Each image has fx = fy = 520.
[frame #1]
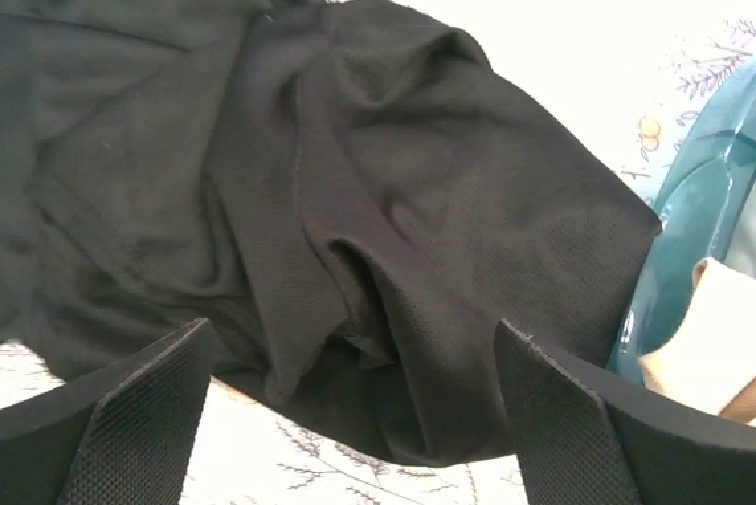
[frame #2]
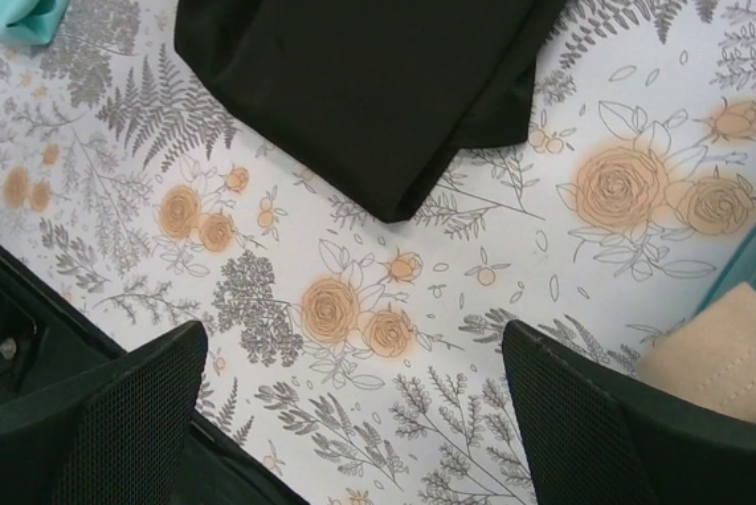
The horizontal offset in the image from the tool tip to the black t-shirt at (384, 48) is 16 millimeters right.
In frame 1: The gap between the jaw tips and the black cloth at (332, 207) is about 64 millimeters.
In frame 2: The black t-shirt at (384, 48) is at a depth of 309 millimeters.
